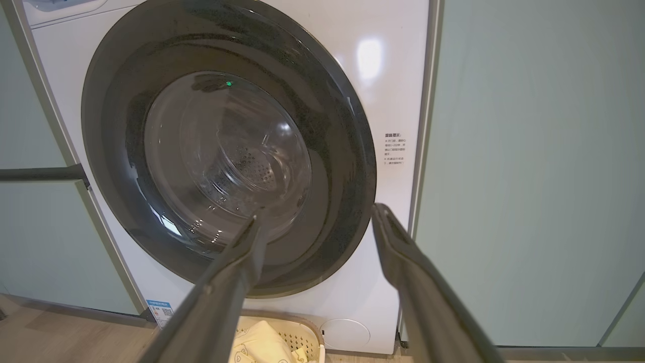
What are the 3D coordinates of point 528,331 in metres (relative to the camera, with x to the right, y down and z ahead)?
(0.431, 0.311, 0.483)

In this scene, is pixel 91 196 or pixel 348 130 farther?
pixel 91 196

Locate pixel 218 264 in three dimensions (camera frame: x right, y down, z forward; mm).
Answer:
(-31, 25, 74)

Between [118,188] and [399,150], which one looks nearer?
[399,150]

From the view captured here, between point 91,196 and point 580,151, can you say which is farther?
point 91,196

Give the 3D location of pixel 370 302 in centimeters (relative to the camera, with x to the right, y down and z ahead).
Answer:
(9.9, 23.9, 48.5)

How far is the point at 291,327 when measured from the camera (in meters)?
0.52

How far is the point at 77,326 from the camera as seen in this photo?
69.8cm

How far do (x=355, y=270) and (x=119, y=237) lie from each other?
49.5 centimetres

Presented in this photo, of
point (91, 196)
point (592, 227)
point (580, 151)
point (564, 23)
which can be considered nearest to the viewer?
point (564, 23)

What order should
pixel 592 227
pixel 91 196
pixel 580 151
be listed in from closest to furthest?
1. pixel 580 151
2. pixel 592 227
3. pixel 91 196

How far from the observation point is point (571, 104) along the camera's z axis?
303mm

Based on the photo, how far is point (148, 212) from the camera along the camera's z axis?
44.3cm

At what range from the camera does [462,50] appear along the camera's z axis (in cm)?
29.2

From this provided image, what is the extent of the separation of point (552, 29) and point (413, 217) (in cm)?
29.6

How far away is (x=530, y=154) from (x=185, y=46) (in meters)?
0.50

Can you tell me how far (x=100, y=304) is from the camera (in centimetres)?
62.3

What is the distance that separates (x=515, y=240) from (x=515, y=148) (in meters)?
0.16

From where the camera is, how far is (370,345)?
546mm

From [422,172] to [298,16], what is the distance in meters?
0.27

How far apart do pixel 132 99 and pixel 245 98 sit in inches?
6.80

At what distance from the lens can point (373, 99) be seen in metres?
0.33

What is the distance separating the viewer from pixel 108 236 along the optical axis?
520mm
